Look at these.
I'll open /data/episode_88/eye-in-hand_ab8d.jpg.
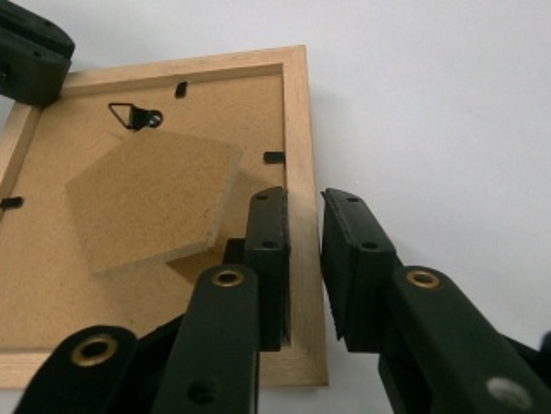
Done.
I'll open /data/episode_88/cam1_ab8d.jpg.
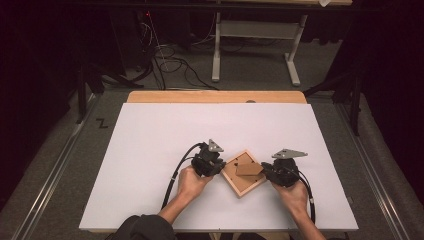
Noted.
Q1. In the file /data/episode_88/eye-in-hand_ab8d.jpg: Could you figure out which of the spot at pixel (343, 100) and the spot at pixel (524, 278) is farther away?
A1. The spot at pixel (343, 100).

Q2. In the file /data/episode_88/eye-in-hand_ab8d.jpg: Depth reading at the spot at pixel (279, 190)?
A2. 9.9 centimeters.

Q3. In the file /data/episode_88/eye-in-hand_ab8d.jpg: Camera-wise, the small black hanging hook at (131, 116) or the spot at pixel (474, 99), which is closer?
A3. The small black hanging hook at (131, 116).

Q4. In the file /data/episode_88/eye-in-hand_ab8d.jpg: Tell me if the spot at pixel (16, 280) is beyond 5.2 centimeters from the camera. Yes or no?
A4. Yes.

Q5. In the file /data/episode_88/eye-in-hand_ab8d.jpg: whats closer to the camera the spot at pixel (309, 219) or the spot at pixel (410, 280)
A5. The spot at pixel (410, 280).

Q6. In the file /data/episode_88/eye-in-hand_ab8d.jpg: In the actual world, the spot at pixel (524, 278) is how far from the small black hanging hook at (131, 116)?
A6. 15.0 centimeters.

